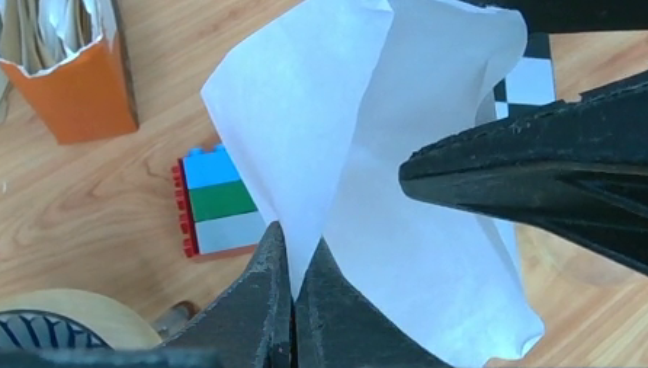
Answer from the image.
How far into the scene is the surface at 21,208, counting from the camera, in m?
about 0.407 m

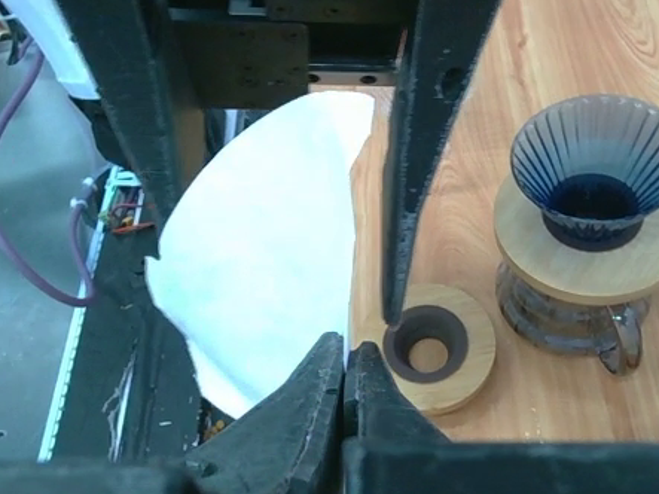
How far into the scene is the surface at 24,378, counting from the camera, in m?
about 0.544 m

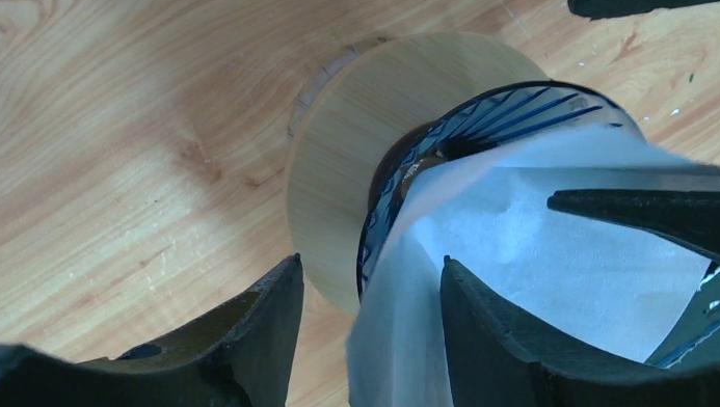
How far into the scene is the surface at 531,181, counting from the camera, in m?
about 0.136 m

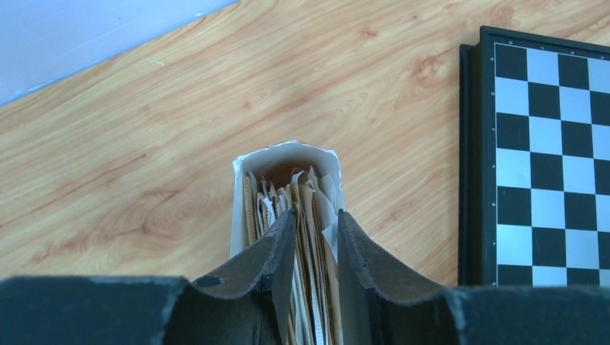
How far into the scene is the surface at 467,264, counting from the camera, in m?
about 0.311 m

